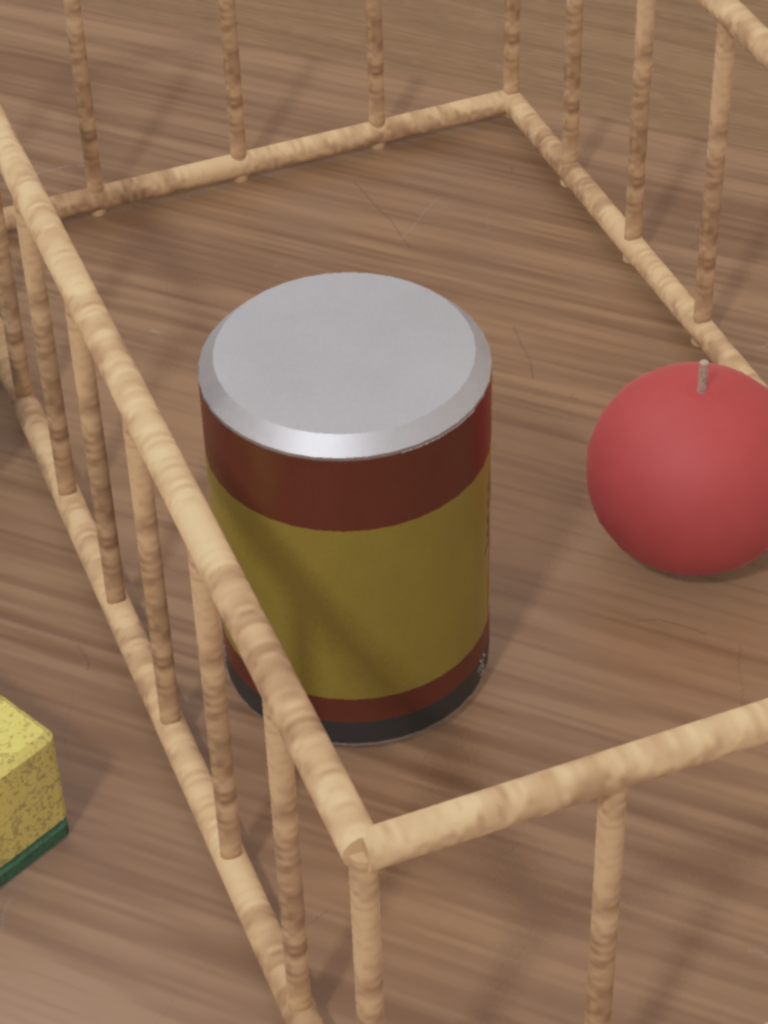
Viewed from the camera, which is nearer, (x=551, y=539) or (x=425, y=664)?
(x=425, y=664)

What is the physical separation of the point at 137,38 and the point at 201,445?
253mm

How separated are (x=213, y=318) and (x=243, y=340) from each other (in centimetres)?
19.2

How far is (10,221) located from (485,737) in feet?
0.942

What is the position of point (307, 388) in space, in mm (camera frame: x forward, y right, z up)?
(567, -19, 30)

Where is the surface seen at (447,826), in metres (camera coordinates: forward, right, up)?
(0.442, 0.012, -0.060)

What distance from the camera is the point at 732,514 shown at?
63.7 centimetres

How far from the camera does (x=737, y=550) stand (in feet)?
2.119

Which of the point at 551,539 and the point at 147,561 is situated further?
the point at 551,539

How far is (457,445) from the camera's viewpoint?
0.567 meters

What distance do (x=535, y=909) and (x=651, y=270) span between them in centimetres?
26.5

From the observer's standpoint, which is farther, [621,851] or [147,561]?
[147,561]

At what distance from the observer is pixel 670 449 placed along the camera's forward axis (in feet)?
2.088

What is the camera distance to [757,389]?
65.2 cm

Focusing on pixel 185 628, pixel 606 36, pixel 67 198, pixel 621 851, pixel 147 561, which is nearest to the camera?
pixel 621 851

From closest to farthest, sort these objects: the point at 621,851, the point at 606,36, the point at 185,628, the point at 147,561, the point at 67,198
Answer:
the point at 621,851 < the point at 147,561 < the point at 185,628 < the point at 67,198 < the point at 606,36

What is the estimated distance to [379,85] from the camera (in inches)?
32.60

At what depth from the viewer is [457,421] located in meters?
0.562

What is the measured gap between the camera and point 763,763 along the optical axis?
0.619m

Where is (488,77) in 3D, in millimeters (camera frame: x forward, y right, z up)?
(2492, 113, 469)

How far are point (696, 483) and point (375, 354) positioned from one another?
110 millimetres

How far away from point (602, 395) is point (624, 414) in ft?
0.288

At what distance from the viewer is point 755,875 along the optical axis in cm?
59.0
